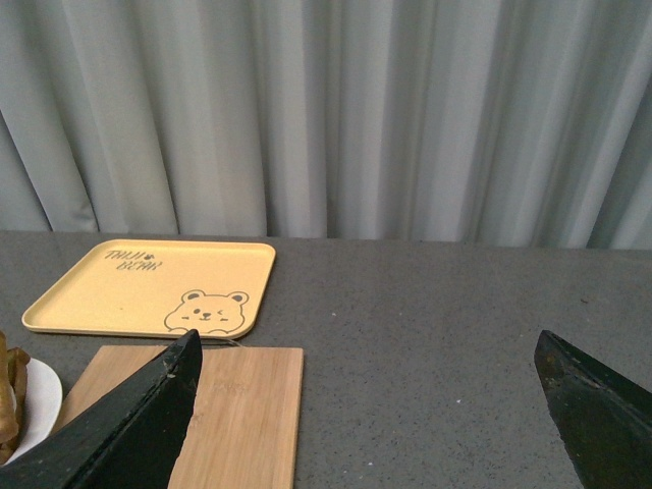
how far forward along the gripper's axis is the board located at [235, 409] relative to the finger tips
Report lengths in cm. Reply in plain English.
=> The fingertips would come level with the board located at [235, 409] after a forward move of 18.9cm.
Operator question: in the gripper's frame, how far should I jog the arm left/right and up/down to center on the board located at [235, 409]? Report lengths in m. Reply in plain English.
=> The in-plane displacement from the gripper axis to the board located at [235, 409] amounts to 0.098m to the left and 0.264m down.
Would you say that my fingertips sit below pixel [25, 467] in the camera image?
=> No.
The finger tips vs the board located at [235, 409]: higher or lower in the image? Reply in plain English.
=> The finger tips are higher in the image.
